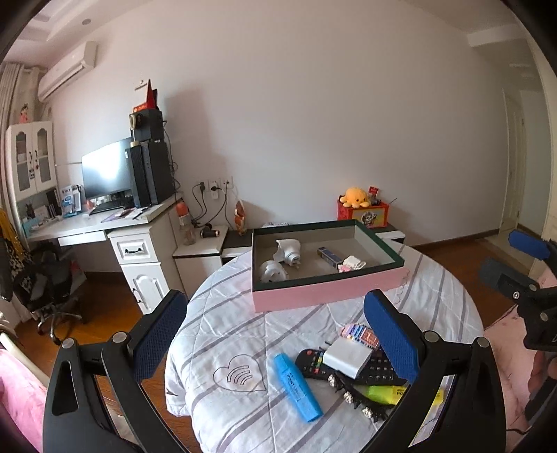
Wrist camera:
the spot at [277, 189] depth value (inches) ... 55.7
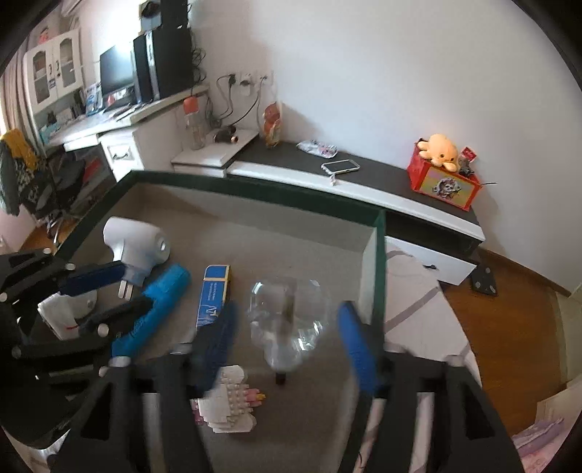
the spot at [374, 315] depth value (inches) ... 4.7
